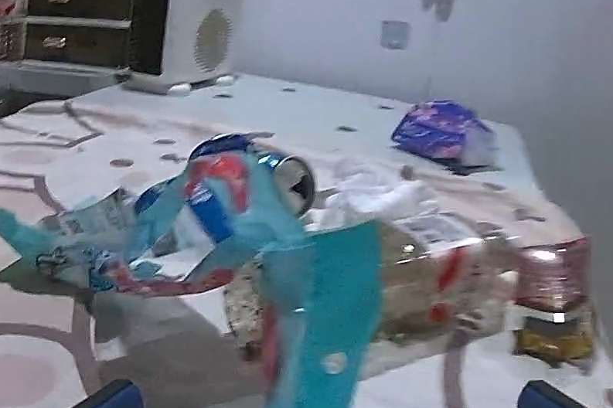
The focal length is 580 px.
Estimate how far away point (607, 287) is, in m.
1.194
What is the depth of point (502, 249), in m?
0.371
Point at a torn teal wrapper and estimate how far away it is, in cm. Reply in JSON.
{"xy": [310, 353], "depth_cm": 23.0}
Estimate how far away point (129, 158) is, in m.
0.580
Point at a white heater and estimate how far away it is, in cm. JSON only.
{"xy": [186, 28], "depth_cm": 87.3}
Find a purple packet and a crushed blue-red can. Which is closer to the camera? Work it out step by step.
Purple packet: at (441, 133), depth ≈ 73.1 cm
Crushed blue-red can: at (256, 183), depth ≈ 26.9 cm
Depths: 26.9 < 73.1
Closer to the camera: crushed blue-red can
